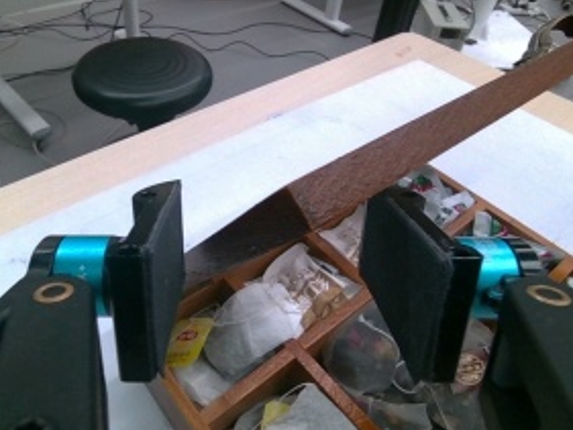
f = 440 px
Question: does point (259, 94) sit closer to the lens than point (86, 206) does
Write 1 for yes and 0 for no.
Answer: 0

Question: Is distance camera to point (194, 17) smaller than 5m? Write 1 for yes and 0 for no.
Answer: 1

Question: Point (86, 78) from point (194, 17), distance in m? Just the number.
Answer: 1.48

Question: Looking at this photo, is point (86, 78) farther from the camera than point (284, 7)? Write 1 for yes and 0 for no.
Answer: 0

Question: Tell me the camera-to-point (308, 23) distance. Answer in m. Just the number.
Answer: 2.29

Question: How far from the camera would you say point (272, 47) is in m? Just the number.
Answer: 2.04

